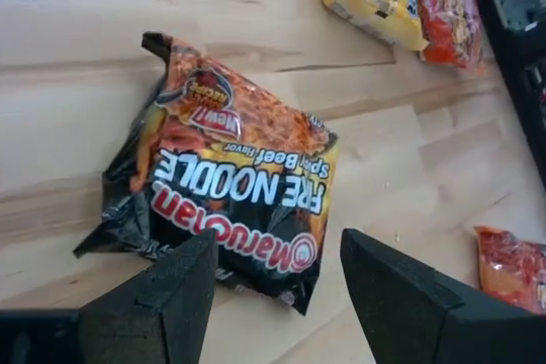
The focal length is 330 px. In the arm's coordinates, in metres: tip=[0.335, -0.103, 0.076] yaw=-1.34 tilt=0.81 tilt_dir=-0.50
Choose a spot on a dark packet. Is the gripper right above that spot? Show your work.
Dark packet: pixel (226, 206)
Spot straight below the gripper: (182, 248)
Error right in the image ≈ 0.007 m
Error up in the image ≈ 0.019 m
Image right, in the arm's axes = (cos(yaw), sin(yaw)) = (cos(-1.34), sin(-1.34)) = (0.229, -0.973)
Image up, in the arm's axes = (-sin(yaw), cos(yaw)) = (0.973, 0.229)
Move = error right × image right + error up × image up = 0.007 × (0.229, -0.973) + 0.019 × (0.973, 0.229) = (0.020, -0.002) m
New position = tip + move = (0.335, -0.103) + (0.020, -0.002) = (0.355, -0.105) m
Distance to move = √(0.020² + (-0.002)²) = 0.02010 m
Lined up (within 0.02 m)? 0.02010 ≥ 0.02, so no
